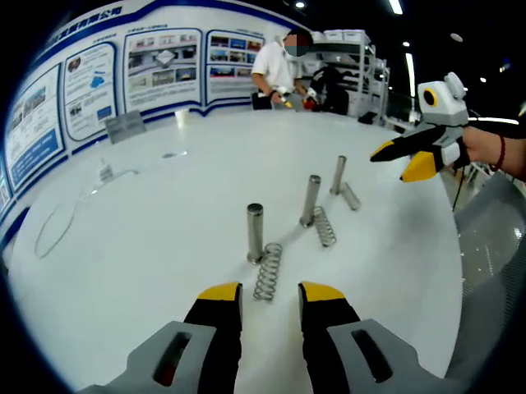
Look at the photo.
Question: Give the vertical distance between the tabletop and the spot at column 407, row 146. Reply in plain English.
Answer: It's 9.7 centimetres up.

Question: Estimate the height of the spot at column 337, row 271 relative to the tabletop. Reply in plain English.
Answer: Its height is 0.0 centimetres.

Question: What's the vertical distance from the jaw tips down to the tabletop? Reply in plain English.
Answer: The tips are 1.8 centimetres up.

